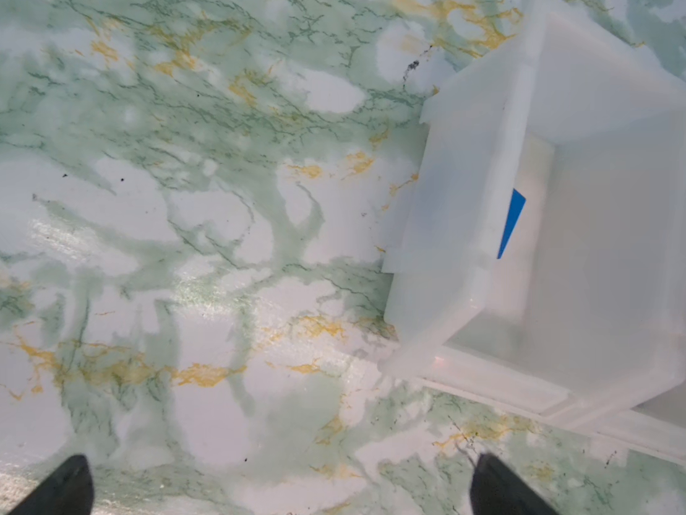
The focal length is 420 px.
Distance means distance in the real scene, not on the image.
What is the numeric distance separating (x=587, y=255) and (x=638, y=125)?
0.247ft

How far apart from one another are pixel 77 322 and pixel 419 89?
0.758ft

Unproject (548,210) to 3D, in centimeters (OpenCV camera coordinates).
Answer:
(13.4, -3.0, 30.3)

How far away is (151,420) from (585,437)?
286 millimetres

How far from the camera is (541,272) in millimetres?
295

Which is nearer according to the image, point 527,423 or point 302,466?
point 302,466

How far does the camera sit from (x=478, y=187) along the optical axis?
19.3 cm

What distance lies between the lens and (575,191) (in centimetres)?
29.0

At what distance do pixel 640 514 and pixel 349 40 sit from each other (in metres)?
0.365

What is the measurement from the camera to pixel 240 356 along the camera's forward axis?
0.217m

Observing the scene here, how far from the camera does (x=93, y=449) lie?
186 mm

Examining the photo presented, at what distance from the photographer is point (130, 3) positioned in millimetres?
194

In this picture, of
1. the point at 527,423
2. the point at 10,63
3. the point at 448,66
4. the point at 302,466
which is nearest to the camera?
the point at 10,63

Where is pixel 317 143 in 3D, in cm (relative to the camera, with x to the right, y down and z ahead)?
(-1.6, -6.2, 23.8)

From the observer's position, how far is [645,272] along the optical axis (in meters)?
0.240

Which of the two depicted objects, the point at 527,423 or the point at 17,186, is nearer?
the point at 17,186

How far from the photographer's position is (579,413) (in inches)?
9.99

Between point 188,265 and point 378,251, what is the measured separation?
0.110m

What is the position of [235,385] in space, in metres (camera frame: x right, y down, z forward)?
(-0.057, 0.062, 0.216)

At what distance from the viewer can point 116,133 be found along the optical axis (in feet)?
0.628

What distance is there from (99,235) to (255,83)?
0.112 meters

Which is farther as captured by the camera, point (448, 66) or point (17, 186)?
point (448, 66)

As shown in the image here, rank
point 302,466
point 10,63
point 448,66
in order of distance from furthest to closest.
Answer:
point 448,66 > point 302,466 > point 10,63
